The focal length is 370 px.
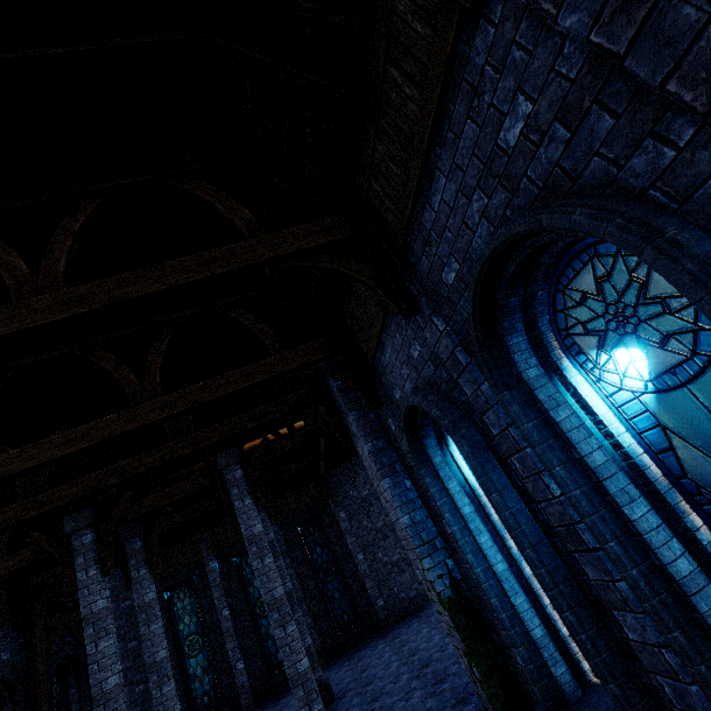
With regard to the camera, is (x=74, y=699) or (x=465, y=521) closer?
(x=465, y=521)

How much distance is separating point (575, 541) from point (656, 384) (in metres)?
1.64

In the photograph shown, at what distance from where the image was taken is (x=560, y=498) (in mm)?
3355

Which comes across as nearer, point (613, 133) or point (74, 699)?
point (613, 133)

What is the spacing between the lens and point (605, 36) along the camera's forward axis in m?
1.86

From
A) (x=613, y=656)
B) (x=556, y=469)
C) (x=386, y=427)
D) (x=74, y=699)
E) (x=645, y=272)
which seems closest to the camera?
(x=645, y=272)

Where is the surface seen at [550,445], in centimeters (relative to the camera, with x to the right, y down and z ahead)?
(160, 74, 307)

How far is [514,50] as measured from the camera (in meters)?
2.37

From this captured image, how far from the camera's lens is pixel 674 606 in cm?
255

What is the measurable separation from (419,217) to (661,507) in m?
3.29

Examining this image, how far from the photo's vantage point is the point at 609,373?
3.00m

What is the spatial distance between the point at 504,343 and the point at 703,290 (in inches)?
66.1

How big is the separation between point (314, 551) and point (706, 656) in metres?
16.9

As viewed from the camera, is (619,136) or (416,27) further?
(416,27)

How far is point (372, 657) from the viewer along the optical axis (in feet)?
42.2

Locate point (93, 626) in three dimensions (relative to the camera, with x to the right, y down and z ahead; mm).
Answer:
(-6193, 6427, 8677)

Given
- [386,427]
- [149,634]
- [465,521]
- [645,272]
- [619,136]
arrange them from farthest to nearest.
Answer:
[149,634], [386,427], [465,521], [645,272], [619,136]

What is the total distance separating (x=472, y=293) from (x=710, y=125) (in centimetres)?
165

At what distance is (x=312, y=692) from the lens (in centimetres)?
845

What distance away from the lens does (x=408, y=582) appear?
16505 mm

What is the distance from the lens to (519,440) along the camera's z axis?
3602mm

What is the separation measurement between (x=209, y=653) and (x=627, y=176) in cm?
1996

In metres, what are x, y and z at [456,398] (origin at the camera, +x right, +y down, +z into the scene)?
(1.24, 0.53, 4.57)
